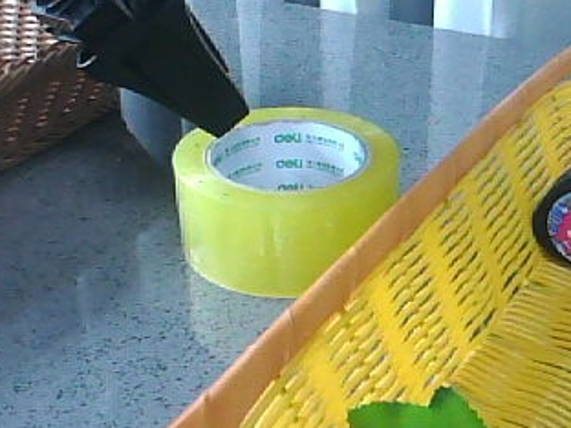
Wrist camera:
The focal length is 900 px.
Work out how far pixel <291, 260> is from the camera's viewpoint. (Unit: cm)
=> Approximately 41.1 cm
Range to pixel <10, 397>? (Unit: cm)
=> Approximately 36.7 cm
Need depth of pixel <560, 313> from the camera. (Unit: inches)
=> Approximately 15.0 in
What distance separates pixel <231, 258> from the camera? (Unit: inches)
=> Approximately 16.5 in
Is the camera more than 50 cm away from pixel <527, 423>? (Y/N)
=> N
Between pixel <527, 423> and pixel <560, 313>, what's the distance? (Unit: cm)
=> Approximately 7.2 cm
